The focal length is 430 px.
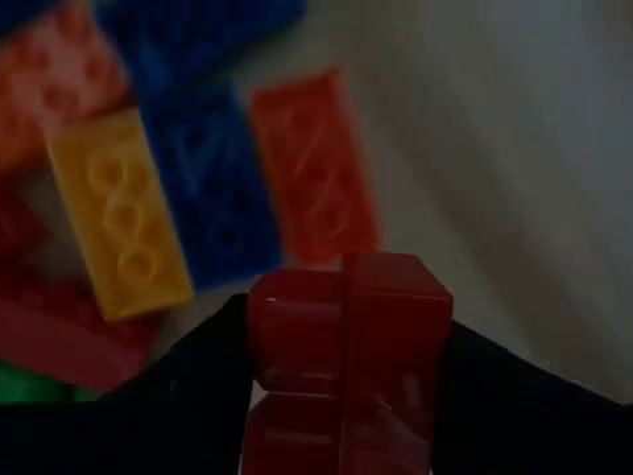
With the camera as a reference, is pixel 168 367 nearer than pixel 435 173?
Yes

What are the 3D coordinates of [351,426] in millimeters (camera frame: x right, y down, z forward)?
(7, 37, 83)

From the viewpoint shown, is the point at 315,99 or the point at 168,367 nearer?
the point at 168,367

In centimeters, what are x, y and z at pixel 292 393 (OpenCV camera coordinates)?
(-0.5, 3.1, 8.5)

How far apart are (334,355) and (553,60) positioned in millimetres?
158

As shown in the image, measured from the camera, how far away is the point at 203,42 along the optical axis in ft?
0.446

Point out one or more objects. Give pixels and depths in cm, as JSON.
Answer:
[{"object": "small red block", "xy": [346, 346], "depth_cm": 8.1}]

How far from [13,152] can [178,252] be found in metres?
0.064

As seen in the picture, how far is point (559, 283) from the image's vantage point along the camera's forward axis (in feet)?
0.609

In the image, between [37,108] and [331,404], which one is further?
[37,108]

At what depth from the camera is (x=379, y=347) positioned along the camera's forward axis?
8.1 cm

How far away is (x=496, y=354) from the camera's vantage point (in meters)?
0.075

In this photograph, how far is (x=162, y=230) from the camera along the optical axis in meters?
0.139

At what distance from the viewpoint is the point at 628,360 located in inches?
7.64

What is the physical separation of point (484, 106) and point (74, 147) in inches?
5.97

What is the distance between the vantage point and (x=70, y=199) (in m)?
0.134

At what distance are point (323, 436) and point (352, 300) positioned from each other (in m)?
0.029

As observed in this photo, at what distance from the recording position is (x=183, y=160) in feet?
0.457
